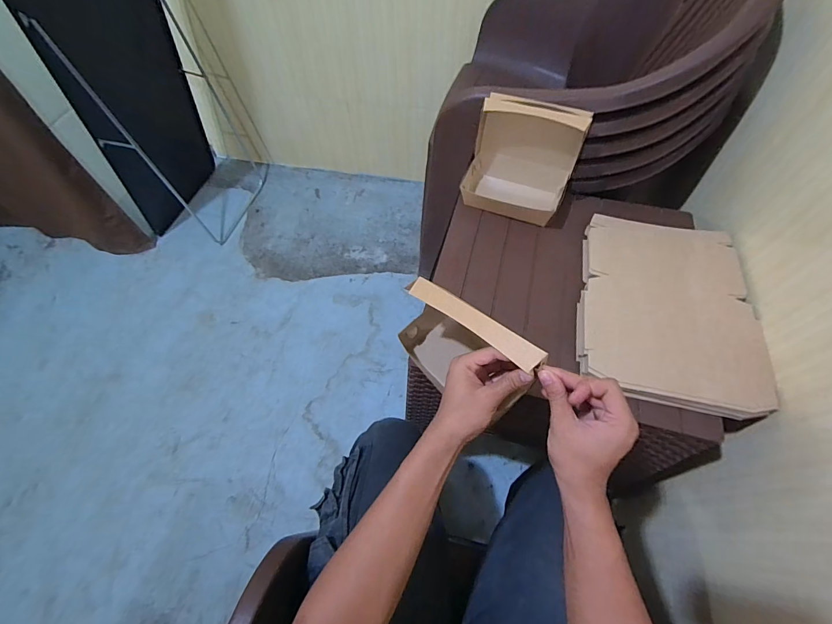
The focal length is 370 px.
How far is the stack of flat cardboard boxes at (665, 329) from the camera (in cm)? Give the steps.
Opposite edges: (684, 228), (686, 409)
Physical span ≈ 29.3 cm
Span in pixels = sqrt((686 - 684)^2 + (409 - 228)^2) = 181 px
Distance = focal length * physical span / span in pixels = 370 * 29.3 / 181 = 59.9 cm
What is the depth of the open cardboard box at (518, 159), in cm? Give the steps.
Opposite edges: (540, 102), (507, 217)
Physical span ≈ 22.3 cm
Span in pixels = sqrt((540 - 507)^2 + (217 - 102)^2) = 120 px
Distance = focal length * physical span / span in pixels = 370 * 22.3 / 120 = 68.8 cm
